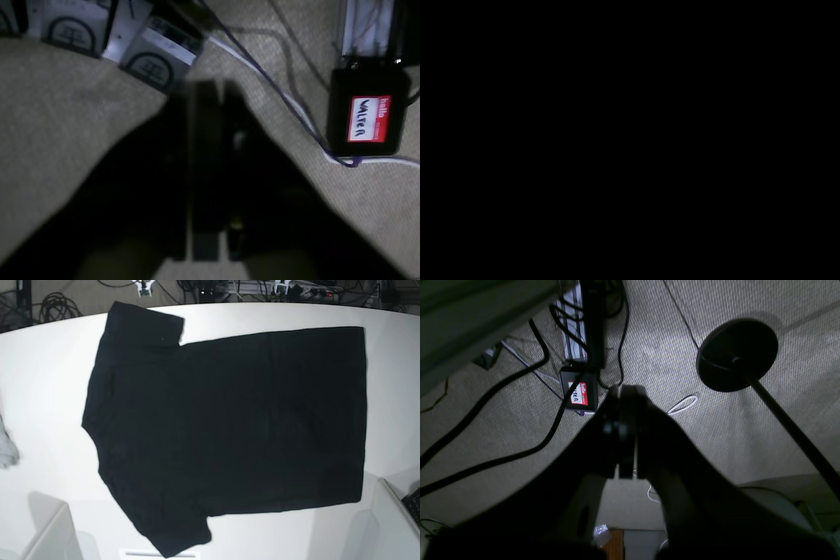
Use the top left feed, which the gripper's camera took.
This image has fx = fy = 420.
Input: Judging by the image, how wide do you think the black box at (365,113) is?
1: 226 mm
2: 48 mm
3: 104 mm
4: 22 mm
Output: 3
